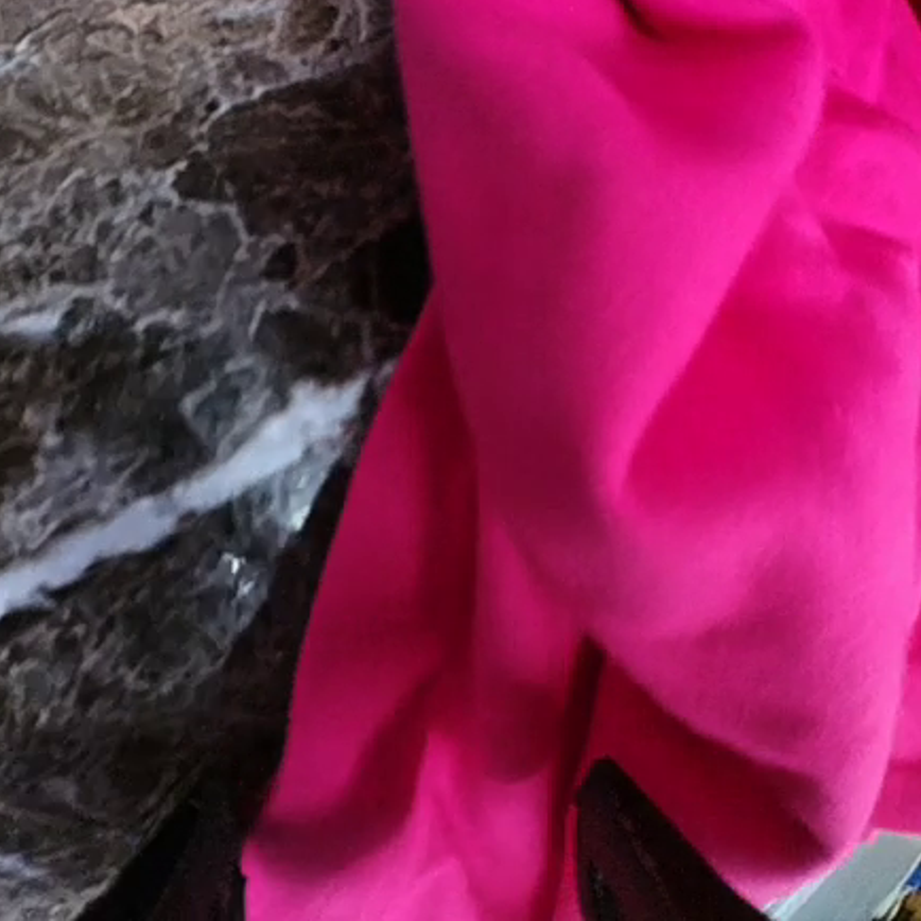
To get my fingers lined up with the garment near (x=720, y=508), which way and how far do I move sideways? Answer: Right: 0.028 m
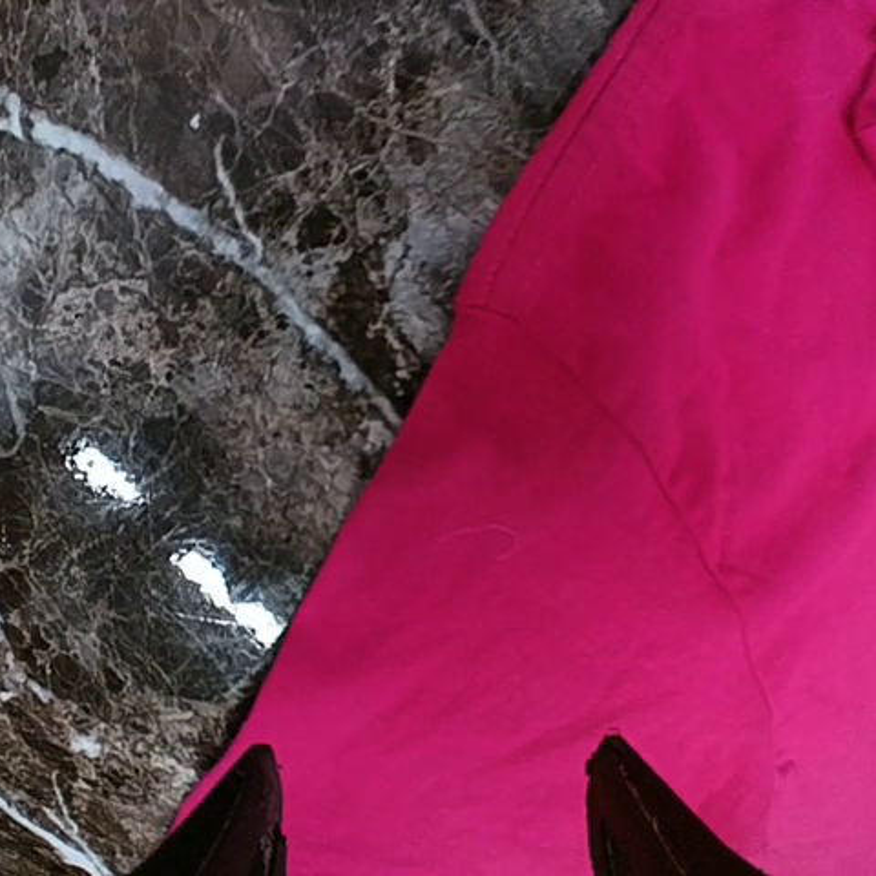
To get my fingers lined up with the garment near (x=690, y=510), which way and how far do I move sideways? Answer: Right: 0.063 m
